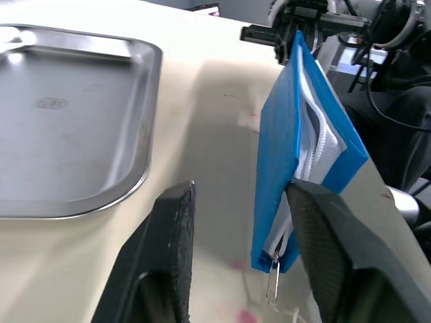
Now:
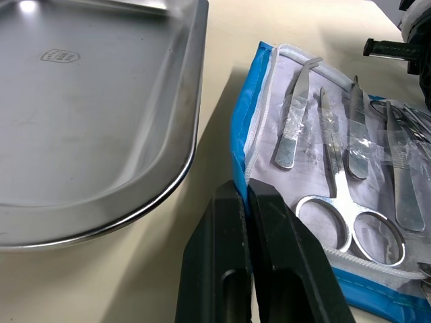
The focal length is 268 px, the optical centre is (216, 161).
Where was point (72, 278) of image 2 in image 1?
[76, 248]
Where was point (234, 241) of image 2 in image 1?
on the gripper
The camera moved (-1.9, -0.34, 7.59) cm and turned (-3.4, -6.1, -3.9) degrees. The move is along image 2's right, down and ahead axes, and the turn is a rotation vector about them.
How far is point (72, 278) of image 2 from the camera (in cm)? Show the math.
Same point in image 1: (76, 248)
Lens distortion: small
Corrected for the turn = (76, 248) rotated by (3.4, 6.1, 3.9) degrees = (108, 219)
Disparity in y = 219 - 278 = -59 px
Pixels from centre = 219 - 161 = 58 px
Depth = (focal length * move down - pixels from centre * move ahead) / disparity = (268 * (-0.34) - 58 * 7.59) / (-59) = (-91.12 - 440.22) / (-59) = -531.34 / (-59) = 9.0 cm
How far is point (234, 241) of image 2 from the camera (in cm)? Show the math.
Same point in image 1: it moves with the camera, so can't triangulate
Depth by eye ~ 6.4 cm
